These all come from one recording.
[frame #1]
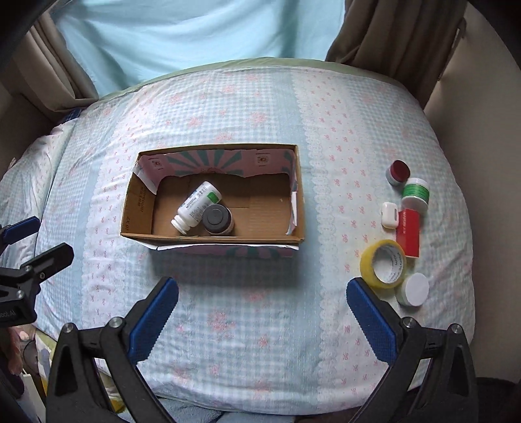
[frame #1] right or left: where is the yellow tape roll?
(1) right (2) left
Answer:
1
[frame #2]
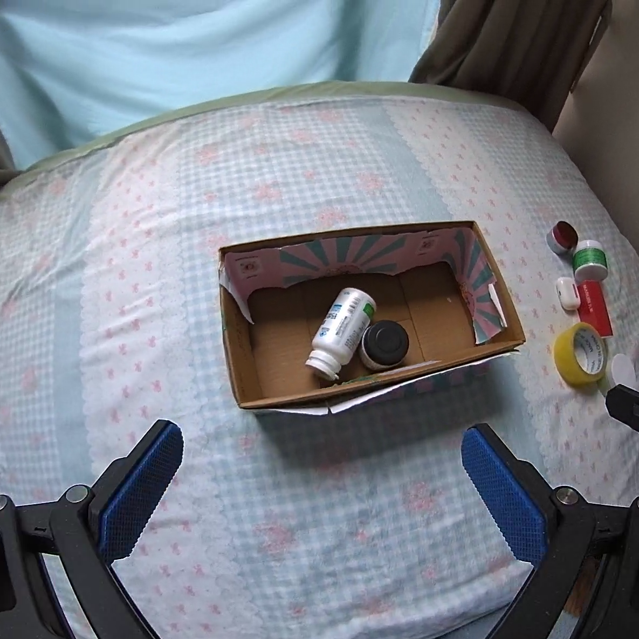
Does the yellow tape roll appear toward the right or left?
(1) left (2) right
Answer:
2
